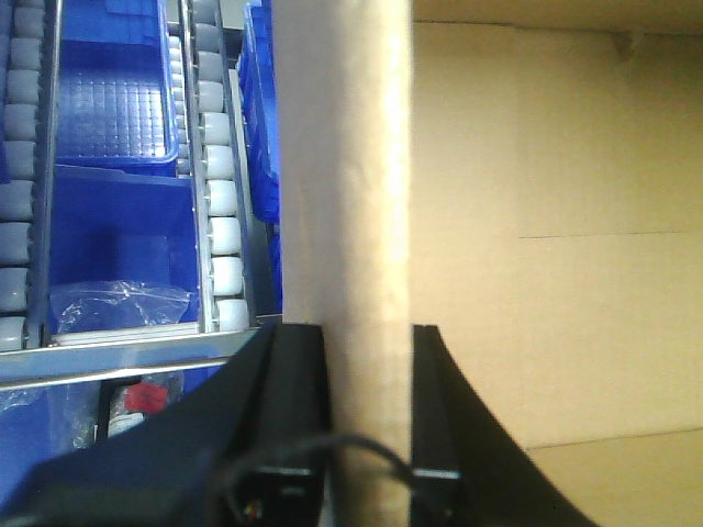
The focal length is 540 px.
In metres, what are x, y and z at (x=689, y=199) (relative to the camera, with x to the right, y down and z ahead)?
(0.234, -0.027, 0.363)

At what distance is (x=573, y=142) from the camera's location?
34.5cm

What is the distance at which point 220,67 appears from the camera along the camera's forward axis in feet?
1.893

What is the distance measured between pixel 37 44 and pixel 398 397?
21.40 inches

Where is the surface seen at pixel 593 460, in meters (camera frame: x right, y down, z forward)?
(0.154, 0.133, 0.328)

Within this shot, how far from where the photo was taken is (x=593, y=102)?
0.350m

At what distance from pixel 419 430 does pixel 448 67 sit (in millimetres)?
279

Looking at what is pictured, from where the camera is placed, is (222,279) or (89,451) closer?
(89,451)

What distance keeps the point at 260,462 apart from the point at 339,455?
0.069ft

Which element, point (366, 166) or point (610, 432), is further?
point (610, 432)

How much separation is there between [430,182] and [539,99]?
9.2 centimetres

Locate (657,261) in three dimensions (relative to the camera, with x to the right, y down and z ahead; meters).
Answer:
(0.209, 0.014, 0.356)

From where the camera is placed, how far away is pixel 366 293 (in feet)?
0.300

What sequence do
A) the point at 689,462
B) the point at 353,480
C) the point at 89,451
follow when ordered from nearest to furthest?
1. the point at 89,451
2. the point at 353,480
3. the point at 689,462

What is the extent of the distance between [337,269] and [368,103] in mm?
28

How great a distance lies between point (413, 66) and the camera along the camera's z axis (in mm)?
319

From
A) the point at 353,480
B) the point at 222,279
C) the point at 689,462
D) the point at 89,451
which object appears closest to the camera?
the point at 89,451

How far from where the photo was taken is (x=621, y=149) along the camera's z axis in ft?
1.158

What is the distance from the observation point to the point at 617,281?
1.141 feet

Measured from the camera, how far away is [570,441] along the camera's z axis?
1.108 ft

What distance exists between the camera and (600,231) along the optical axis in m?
0.347

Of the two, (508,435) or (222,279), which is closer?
(508,435)
